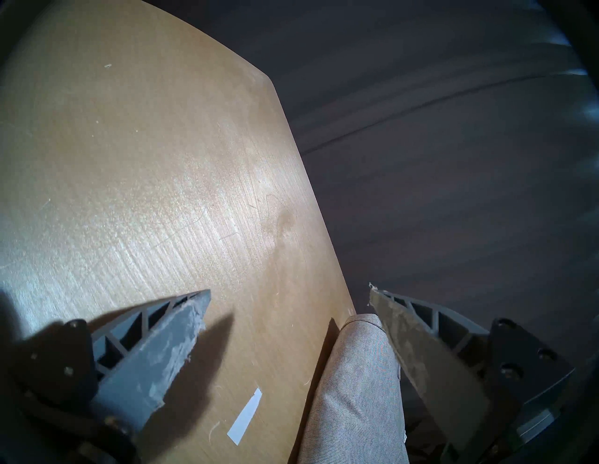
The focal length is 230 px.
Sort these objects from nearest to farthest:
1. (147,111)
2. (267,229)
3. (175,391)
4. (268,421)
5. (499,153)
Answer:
1. (175,391)
2. (147,111)
3. (268,421)
4. (267,229)
5. (499,153)

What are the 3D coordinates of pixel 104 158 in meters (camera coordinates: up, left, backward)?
(0.040, 0.106, -0.111)

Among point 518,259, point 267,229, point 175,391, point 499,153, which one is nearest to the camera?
point 175,391

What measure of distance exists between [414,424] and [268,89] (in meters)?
1.655

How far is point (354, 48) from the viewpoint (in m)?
0.791

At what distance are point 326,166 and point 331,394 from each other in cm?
85.4

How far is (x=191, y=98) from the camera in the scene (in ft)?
0.630

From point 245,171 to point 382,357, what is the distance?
0.952 feet

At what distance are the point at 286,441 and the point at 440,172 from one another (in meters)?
0.947

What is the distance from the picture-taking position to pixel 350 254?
1.010 meters

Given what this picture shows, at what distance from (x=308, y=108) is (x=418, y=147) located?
0.463 metres

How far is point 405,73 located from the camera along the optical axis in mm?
762

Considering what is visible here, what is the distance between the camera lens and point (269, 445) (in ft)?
0.512

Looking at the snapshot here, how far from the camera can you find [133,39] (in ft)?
0.455

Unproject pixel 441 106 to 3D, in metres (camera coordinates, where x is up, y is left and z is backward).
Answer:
(0.460, -0.543, -0.755)

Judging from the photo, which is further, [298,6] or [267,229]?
[298,6]

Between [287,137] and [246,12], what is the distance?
95.3 cm

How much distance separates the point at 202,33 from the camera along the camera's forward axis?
234 millimetres

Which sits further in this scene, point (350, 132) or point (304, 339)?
point (350, 132)

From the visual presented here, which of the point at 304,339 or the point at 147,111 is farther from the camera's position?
the point at 304,339

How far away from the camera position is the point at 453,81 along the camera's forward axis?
2.347 ft

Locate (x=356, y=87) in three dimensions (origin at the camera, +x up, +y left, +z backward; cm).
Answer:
(55.7, -24.0, -83.1)

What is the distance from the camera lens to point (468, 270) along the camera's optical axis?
0.862m
